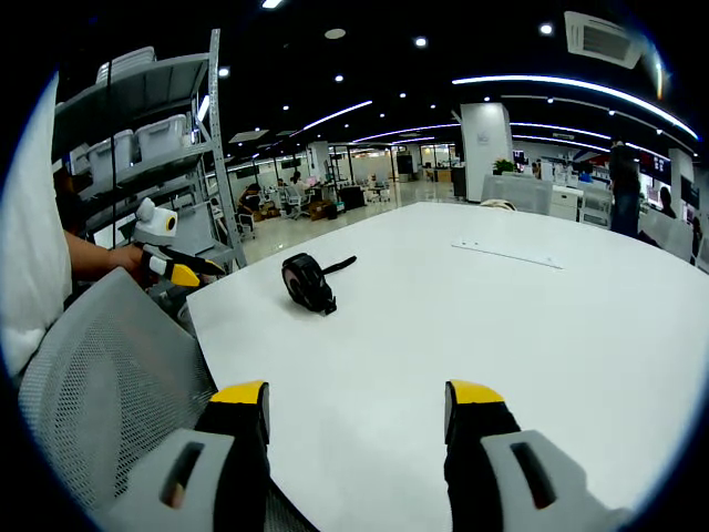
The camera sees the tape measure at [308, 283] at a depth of 1 ft.
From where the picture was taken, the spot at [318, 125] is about 17 ft away.
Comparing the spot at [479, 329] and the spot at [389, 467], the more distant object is the spot at [479, 329].
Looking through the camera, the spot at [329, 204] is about 15 ft away.
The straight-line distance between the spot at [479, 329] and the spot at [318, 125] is 21 ft.
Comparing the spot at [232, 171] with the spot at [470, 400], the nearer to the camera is the spot at [470, 400].
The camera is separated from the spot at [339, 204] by 16 ft.
